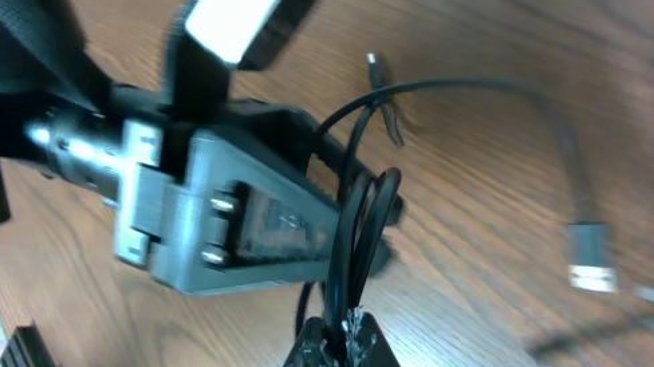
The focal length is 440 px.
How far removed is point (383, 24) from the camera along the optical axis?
409 mm

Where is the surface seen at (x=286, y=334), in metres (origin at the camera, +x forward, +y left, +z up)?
(0.385, 0.037, -0.135)

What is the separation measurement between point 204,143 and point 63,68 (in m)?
0.079

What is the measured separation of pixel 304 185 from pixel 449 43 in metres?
0.266

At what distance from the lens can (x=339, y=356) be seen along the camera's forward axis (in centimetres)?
7.5

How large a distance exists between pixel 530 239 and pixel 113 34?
2.232 ft

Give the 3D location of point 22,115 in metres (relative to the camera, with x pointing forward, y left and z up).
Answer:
(0.193, 0.135, 0.030)

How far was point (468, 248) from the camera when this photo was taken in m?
0.317

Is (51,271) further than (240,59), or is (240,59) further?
(51,271)

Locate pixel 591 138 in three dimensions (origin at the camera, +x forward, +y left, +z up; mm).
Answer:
(292, -179, 30)

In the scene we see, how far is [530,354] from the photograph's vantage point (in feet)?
0.915

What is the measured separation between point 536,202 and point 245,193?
0.227 meters

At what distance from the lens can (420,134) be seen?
362 millimetres

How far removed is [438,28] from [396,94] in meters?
0.066

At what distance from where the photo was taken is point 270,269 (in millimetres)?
163

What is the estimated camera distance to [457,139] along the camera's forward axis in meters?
0.343

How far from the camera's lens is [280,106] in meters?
0.225

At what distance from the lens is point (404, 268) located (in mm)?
341

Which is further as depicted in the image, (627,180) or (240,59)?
(627,180)

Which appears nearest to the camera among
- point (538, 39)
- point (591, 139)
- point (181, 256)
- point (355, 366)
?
point (355, 366)

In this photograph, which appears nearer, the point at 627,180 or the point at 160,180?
the point at 160,180

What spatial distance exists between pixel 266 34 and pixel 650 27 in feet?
0.883

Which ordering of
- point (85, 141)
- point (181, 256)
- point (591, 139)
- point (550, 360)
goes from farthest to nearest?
point (591, 139)
point (550, 360)
point (85, 141)
point (181, 256)
